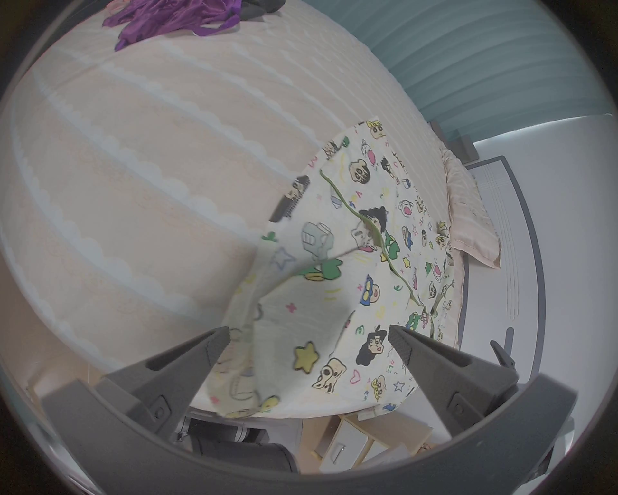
Question: Estimate depth: pixel (250, 266). Roughly is fine.
Answer: Roughly 14 centimeters.

Question: What's the distance to pixel (198, 332) from the camera position? Roughly is fine.
Answer: Roughly 11 centimeters.

Question: Which has the lower depth value, pixel (227, 120) or pixel (393, 211)?
Answer: Pixel (227, 120).

Question: does the camera sit more than 10 centimeters from pixel (182, 356)
Answer: No.

Question: Do you think pixel (425, 136) or pixel (290, 228) is closer to the camera?
Answer: Pixel (290, 228).

